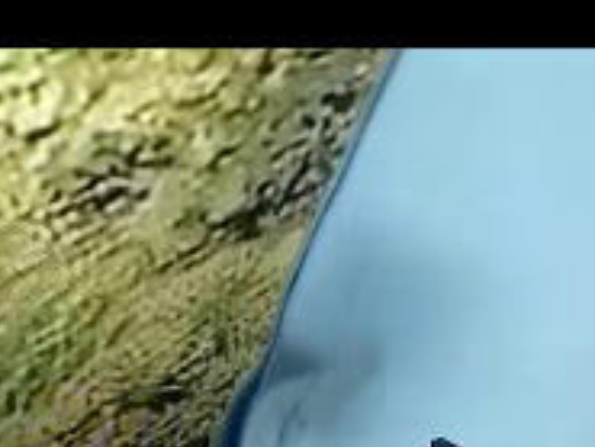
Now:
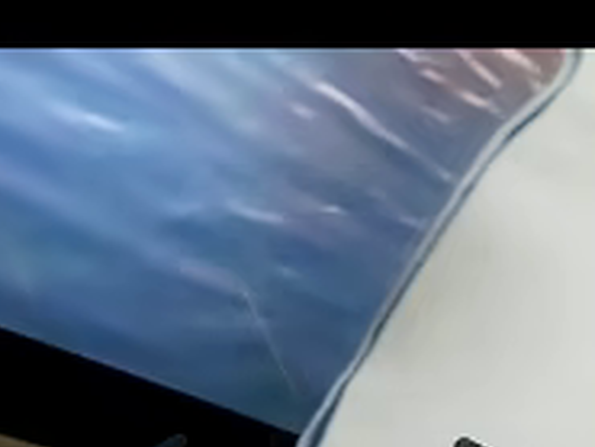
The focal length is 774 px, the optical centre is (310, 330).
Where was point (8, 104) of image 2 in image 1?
out of view
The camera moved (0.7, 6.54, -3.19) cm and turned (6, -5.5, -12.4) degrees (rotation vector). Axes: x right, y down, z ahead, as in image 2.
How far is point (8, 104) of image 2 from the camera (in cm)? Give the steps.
In image 1: out of view, so can't triangulate
Estimated depth ≈ 18.5 cm
